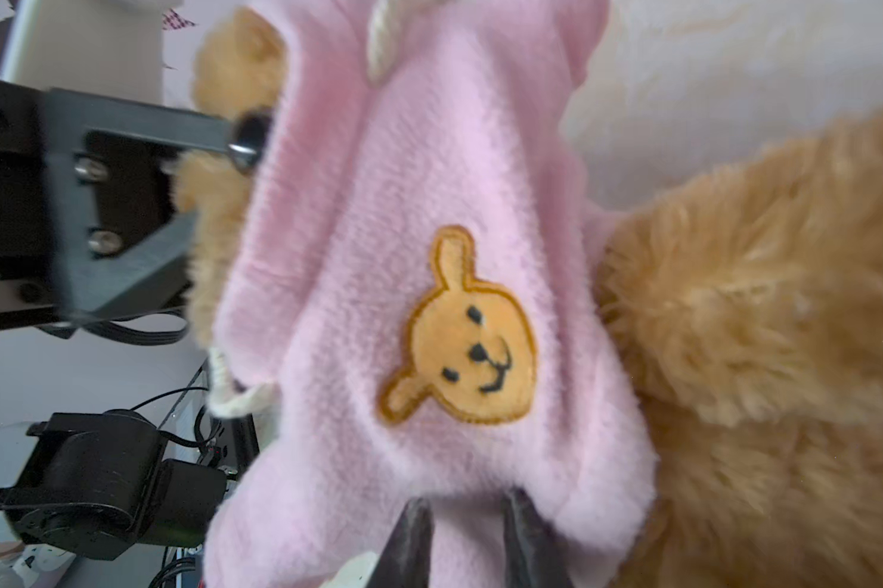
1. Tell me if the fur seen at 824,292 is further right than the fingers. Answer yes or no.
Yes
